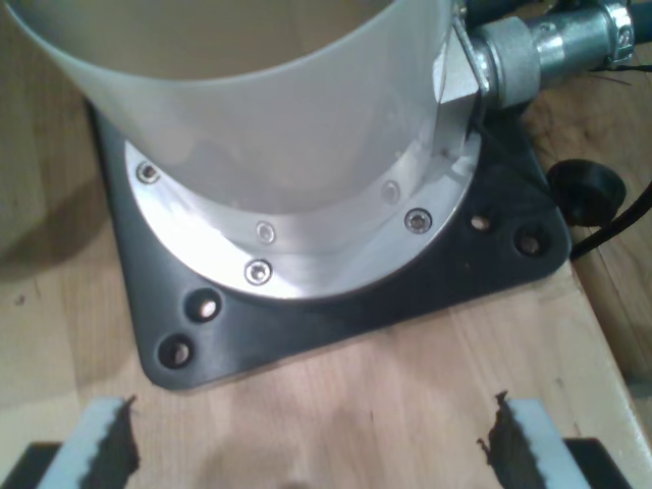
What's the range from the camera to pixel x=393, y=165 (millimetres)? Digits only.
174

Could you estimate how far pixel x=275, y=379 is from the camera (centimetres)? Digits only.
20.6

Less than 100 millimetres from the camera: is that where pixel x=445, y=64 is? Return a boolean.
False

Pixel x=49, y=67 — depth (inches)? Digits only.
9.8

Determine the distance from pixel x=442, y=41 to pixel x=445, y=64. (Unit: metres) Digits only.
0.024

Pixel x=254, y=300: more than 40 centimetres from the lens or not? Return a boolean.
False

